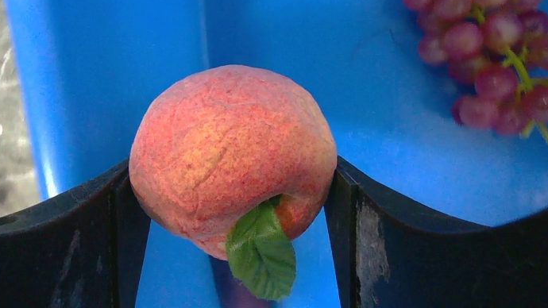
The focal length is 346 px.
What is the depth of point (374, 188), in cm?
9.8
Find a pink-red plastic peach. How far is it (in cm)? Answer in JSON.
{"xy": [229, 128], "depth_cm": 9.4}
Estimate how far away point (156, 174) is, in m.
0.096
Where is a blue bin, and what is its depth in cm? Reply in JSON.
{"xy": [110, 47], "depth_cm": 13.2}
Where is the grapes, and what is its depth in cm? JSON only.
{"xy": [484, 15], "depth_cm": 17.3}
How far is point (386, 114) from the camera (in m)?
0.216
